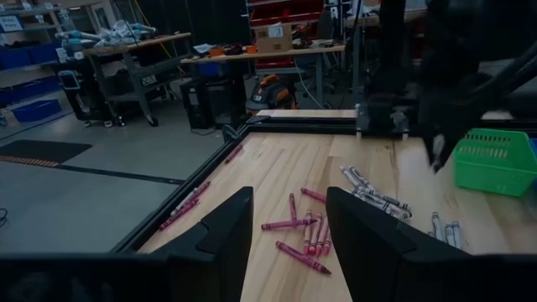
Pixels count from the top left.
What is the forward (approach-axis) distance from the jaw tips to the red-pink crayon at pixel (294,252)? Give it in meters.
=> approx. 0.22 meters
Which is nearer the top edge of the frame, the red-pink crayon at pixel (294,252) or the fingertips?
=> the fingertips
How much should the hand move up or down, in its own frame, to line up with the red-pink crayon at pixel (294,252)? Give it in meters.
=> 0.21 meters down
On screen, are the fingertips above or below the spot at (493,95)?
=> below
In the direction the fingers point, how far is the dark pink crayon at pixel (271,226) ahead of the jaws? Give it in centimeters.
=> approx. 28 centimeters
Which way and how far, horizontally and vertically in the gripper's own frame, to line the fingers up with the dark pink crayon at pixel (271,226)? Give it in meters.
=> 0.01 meters to the left / 0.21 meters down
